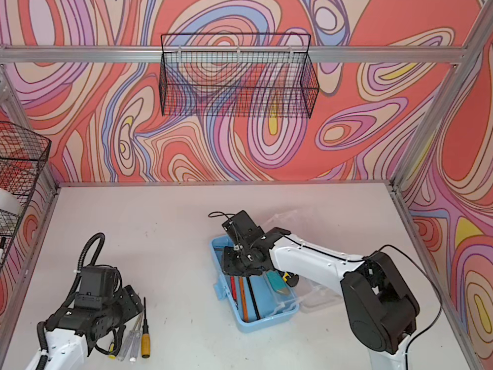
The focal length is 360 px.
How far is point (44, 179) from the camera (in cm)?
121.6
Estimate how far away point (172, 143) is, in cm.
116.3
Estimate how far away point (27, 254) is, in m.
1.103
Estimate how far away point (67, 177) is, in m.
1.256
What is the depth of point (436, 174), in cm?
107.7
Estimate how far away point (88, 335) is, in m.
0.578
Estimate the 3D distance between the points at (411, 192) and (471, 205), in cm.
29.6
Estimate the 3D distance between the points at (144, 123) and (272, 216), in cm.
48.4
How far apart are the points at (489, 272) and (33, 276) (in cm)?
116.8
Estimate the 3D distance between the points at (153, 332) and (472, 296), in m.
0.818
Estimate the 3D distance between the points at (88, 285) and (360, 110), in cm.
90.9
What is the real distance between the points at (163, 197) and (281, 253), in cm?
66.8
